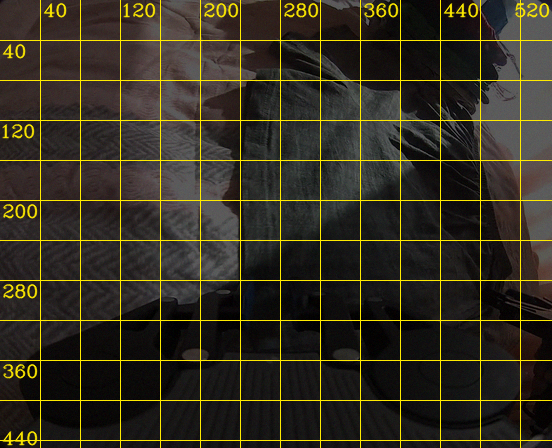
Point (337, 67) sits 30.0 centimetres from the camera.
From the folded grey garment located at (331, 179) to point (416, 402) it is 19.2 centimetres.
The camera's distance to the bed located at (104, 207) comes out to 13.8 centimetres.
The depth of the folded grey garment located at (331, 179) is 21.5 centimetres.
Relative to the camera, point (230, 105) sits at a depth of 23.0 centimetres.
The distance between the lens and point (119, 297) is 11.9 centimetres.
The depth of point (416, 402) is 3.9 centimetres.
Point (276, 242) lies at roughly 17.4 centimetres from the camera.
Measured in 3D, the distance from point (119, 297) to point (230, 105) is 19.4 centimetres.
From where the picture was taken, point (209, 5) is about 28.4 centimetres away.
